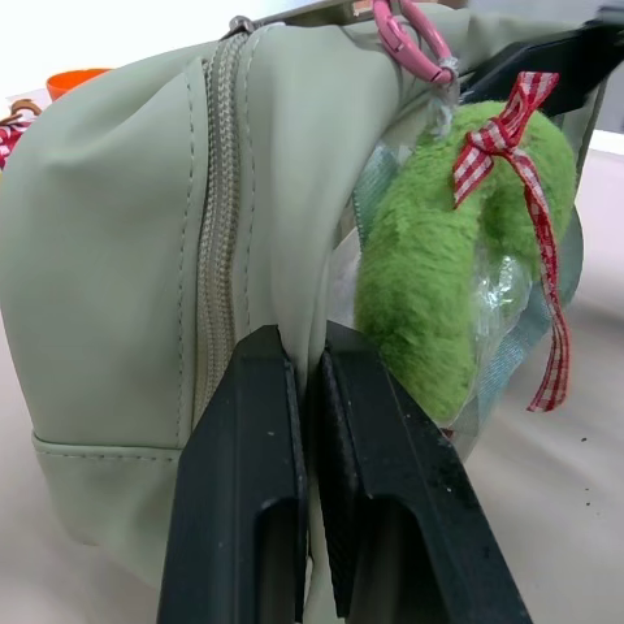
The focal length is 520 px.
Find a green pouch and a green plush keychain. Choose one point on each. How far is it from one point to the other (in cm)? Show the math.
Green pouch: at (176, 195), depth ≈ 10.2 cm
Green plush keychain: at (490, 185), depth ≈ 10.3 cm
Gap in the image plane ≈ 6.3 cm
Depth gap = 10.3 - 10.2 = 0.1 cm
Distance = √(gap in the image plane² + depth gap²) = √(6.3² + 0.1²) = 6.3 cm
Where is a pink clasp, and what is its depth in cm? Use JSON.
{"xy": [398, 42], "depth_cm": 10.1}
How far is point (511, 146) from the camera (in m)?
0.100
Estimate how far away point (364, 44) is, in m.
0.103
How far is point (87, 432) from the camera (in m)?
0.122
